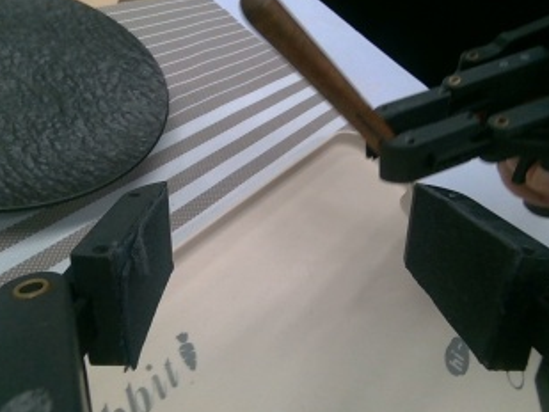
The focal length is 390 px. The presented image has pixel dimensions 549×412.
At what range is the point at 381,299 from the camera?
0.278 meters

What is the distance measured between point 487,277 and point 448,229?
0.015 m

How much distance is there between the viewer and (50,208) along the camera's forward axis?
22.0cm

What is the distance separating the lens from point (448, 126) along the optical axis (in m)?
0.163

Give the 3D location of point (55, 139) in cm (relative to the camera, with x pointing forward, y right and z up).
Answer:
(23.5, -13.9, 4.2)

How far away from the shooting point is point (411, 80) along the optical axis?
49.6 cm

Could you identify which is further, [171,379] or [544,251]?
[171,379]

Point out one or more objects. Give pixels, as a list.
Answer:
- fork handle (310,63)

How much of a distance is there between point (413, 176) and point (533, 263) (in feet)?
0.329

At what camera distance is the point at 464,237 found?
8.5cm

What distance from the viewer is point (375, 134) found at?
16.2 centimetres

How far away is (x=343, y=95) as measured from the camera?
0.145 m

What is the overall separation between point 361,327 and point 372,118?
15.4 cm

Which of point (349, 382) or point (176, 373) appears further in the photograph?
point (349, 382)

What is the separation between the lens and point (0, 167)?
0.208 m

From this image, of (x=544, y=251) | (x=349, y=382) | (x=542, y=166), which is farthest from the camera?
(x=349, y=382)

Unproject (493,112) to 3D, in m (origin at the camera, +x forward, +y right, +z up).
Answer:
(0.192, 0.105, 0.045)

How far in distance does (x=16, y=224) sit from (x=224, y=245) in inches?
4.77
